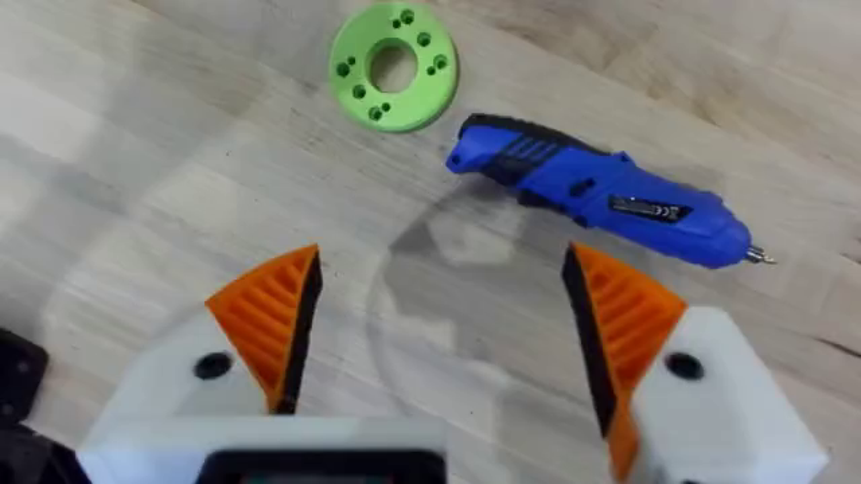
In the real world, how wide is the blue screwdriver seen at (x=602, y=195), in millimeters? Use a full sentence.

A grasp on the blue screwdriver seen at (x=602, y=195) requires a jaw opening of about 51 mm.

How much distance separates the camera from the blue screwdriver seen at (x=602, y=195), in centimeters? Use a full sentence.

From the viewpoint of this photo, the blue screwdriver seen at (x=602, y=195) is 31.3 cm away.

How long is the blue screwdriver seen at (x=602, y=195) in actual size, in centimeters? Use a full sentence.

A ruler laid along the blue screwdriver seen at (x=602, y=195) would read about 19.8 cm.

